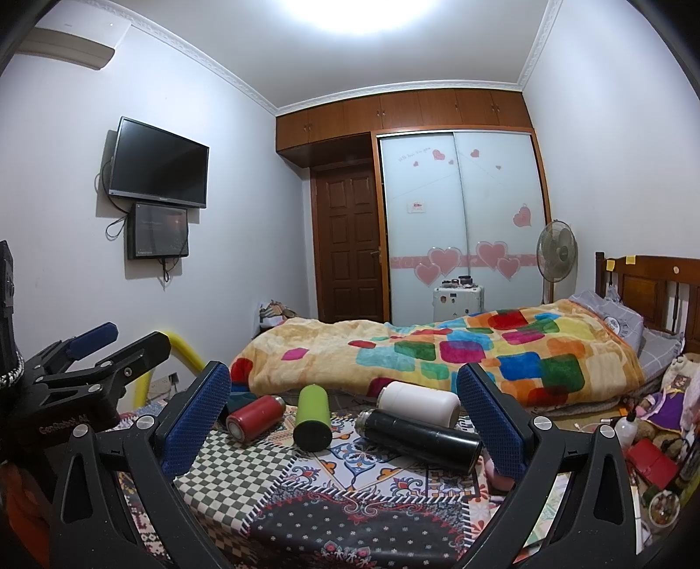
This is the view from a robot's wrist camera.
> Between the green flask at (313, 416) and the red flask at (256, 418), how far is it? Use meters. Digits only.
0.112
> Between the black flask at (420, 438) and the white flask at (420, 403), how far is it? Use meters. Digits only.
0.075
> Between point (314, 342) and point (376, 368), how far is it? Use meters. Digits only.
0.322
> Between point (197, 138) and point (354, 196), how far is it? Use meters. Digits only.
1.865
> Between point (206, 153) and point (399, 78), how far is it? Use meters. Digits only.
1.819
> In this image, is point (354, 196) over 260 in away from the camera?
No
